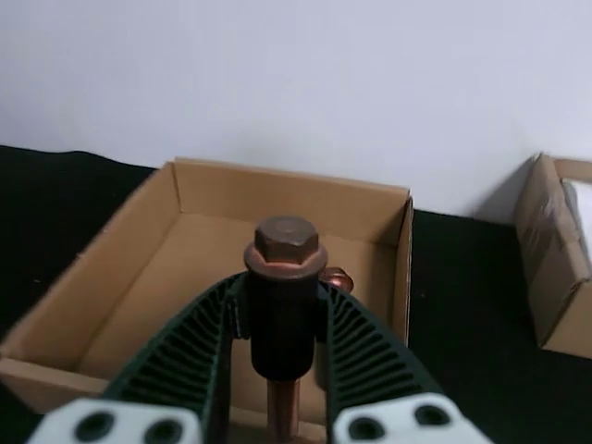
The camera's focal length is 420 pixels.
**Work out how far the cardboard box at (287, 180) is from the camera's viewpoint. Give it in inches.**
11 inches

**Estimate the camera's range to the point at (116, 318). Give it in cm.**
23 centimeters

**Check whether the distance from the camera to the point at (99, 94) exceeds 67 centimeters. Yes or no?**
no

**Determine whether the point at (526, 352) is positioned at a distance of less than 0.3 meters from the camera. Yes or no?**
yes

